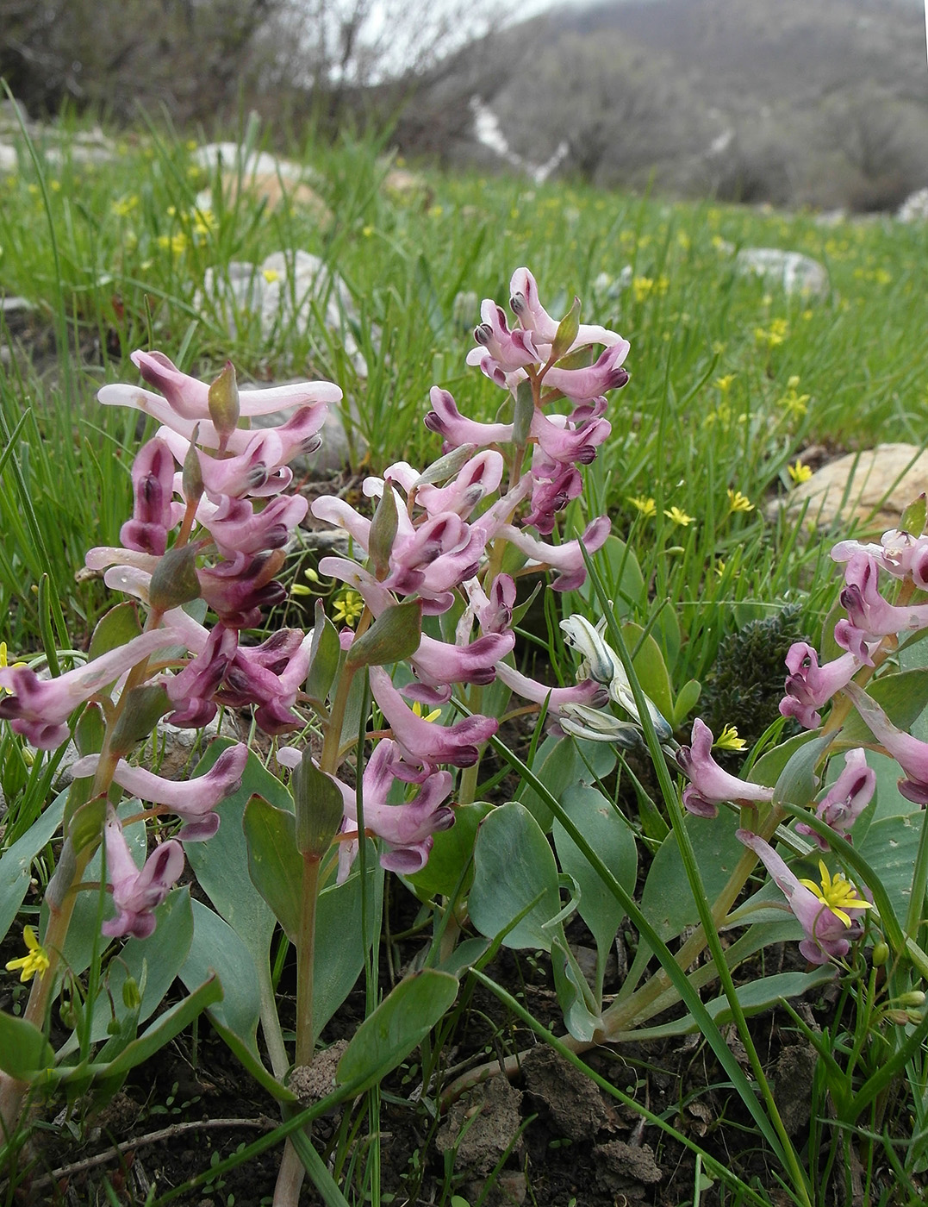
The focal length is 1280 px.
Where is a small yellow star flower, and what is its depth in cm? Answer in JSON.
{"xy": [837, 893], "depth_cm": 20.1}
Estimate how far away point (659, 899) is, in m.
0.230
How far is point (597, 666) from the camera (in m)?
0.220
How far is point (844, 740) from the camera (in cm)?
20.5
